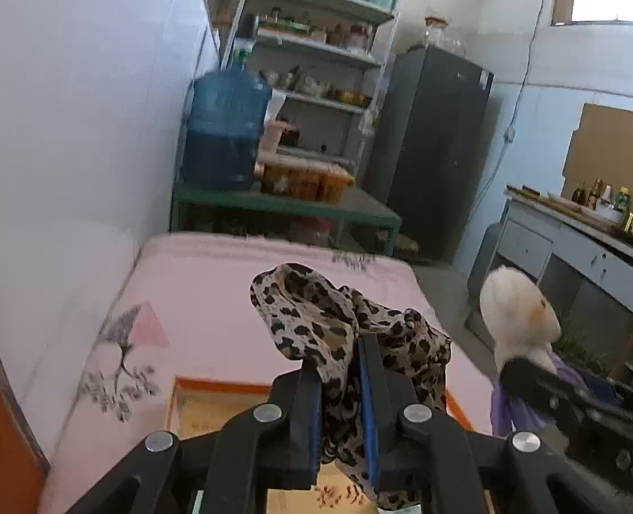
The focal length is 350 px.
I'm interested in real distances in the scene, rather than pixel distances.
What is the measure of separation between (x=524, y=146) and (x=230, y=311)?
7.270 ft

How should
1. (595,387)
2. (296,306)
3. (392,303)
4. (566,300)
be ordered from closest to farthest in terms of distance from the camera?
1. (296,306)
2. (595,387)
3. (392,303)
4. (566,300)

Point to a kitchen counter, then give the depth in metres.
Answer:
(607, 242), 0.919 metres

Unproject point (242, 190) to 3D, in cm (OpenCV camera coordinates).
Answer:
(-25.0, -22.2, 116.2)

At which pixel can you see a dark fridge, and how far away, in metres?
[429, 150], 2.135 metres

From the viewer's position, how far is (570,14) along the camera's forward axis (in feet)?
4.809

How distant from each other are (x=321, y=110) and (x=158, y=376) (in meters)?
2.262

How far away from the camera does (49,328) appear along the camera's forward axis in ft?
0.797

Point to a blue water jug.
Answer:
[225, 133]

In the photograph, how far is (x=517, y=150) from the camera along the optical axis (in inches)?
78.54

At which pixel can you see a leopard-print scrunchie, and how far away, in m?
[325,317], 0.119 m

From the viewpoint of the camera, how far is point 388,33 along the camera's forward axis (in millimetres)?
2050

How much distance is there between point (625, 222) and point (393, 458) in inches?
72.16

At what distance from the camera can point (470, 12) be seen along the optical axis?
224.0 cm

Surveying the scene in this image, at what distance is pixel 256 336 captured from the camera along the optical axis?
452 millimetres

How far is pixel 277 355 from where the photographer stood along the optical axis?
0.427 m

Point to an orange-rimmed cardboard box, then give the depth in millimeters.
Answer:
(210,389), 316 millimeters

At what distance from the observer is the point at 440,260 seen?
2530mm

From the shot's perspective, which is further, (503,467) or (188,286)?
(188,286)

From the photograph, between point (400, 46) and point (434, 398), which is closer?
point (434, 398)

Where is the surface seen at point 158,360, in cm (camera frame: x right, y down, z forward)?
(-18.2, 11.7, 36.4)

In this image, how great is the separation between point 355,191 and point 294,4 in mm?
1565
